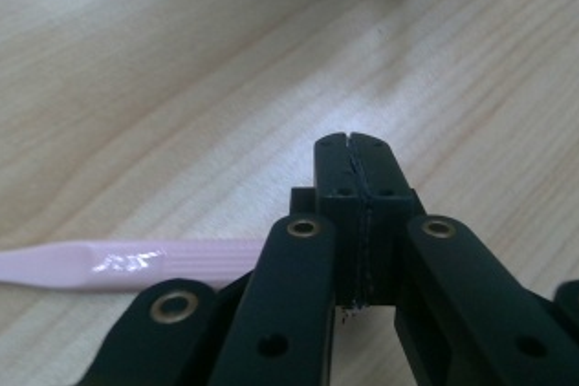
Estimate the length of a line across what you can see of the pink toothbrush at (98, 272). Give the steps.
Real size ≈ 1.3 cm
Opposite edges: (98, 242), (98, 289)
Size in the image = 289 − 242 = 47 px
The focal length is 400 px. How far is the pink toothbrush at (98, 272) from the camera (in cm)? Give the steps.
Depth = focal length × real size / size in the image = 400 × 1.3 / 47 = 11.1 cm
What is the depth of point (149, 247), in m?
0.109
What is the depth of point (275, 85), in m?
0.132
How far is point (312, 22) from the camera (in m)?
0.143
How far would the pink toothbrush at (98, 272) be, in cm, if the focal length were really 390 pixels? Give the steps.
Depth = focal length × real size / size in the image = 390 × 1.3 / 47 = 10.8 cm
